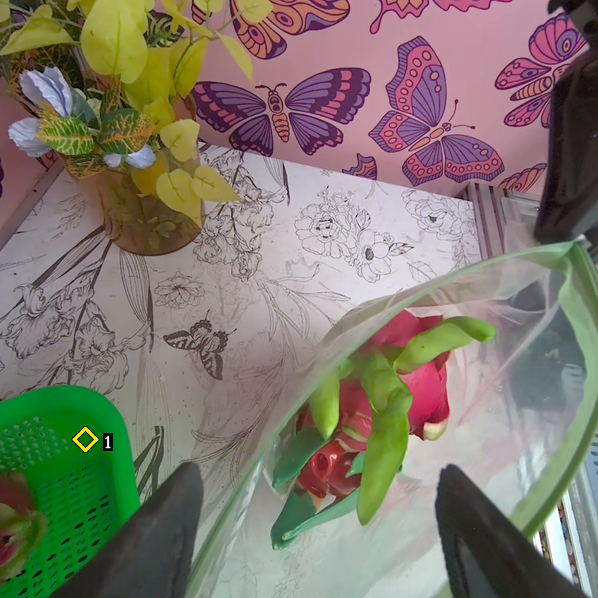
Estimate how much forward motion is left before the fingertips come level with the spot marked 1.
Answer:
169 mm
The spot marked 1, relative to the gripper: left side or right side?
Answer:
Left
